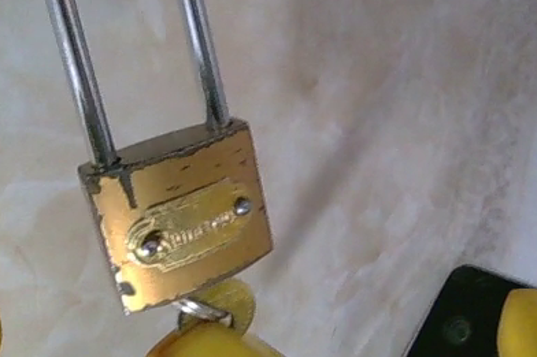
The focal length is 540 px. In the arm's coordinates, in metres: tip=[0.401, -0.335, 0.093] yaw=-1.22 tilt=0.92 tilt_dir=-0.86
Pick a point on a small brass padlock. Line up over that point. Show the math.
Small brass padlock: at (180, 216)
Where the gripper would land: (211, 298)
Gap right in the picture ~ -0.009 m
Gap up in the picture ~ 0.018 m
Picture right, in the arm's axes = (cos(yaw), sin(yaw)) = (cos(-1.22), sin(-1.22)) = (0.344, -0.939)
Picture up, in the arm's axes = (-sin(yaw), cos(yaw)) = (0.939, 0.344)
Move = gap right * picture right + gap up * picture up = -0.009 * (0.344, -0.939) + 0.018 * (0.939, 0.344) = (0.014, 0.015) m
Goal = tip + move = (0.401, -0.335) + (0.014, 0.015) = (0.415, -0.320) m
Length of the move = sqrt(0.014**2 + 0.015**2) = 0.021 m
Lined up before the move (within 0.02 m)? 0.021 >= 0.02, so no
